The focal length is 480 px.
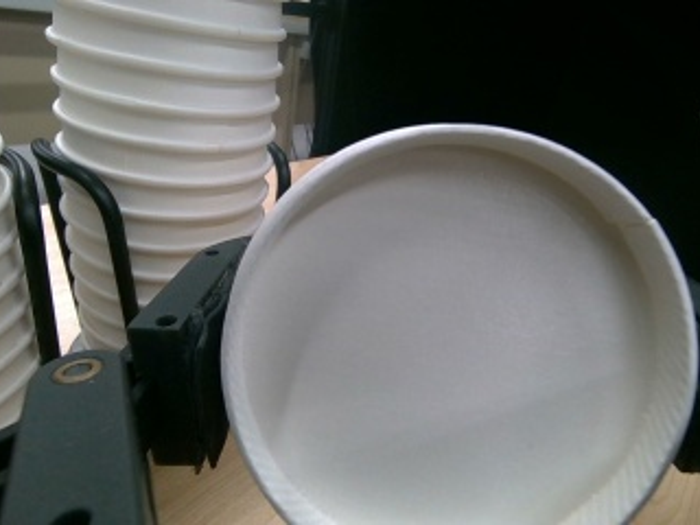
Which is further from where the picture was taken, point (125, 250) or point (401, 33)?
point (401, 33)

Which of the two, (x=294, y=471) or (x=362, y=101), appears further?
(x=362, y=101)

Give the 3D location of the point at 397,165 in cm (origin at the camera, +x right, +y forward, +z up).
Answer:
(0.8, 7.7, 1.6)

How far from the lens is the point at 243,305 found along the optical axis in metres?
0.08

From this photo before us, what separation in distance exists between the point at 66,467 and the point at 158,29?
147mm

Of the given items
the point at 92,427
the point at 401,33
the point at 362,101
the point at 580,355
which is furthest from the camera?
the point at 362,101

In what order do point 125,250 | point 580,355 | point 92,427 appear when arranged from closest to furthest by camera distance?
point 92,427, point 580,355, point 125,250

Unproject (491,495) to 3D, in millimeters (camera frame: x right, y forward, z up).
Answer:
(24, 78, -39)

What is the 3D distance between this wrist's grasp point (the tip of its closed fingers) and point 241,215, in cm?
11.8

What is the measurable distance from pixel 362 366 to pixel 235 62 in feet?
0.44

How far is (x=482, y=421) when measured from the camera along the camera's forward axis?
0.263ft

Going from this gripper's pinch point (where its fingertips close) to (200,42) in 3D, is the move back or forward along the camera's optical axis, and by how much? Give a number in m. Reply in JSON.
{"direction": "forward", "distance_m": 0.050}

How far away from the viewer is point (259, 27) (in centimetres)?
17.4

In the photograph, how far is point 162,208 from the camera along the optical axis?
0.612 ft

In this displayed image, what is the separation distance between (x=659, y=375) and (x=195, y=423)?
2.98 inches

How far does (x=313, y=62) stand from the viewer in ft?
5.18

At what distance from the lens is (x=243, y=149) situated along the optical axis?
192mm

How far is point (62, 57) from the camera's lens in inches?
6.84

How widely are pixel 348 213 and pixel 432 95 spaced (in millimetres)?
1283

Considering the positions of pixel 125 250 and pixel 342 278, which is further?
pixel 125 250

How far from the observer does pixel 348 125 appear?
4.817ft

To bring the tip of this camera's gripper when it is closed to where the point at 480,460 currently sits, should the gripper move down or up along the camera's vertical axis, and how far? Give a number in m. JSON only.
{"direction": "down", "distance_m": 0.026}

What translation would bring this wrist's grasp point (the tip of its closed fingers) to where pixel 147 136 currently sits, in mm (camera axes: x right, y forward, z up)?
(-87, 60, 53)

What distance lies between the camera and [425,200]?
78mm

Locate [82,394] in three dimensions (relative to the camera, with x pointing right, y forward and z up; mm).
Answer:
(-36, 64, -18)

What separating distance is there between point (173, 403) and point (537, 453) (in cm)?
6.0

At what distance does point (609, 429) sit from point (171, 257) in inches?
6.74
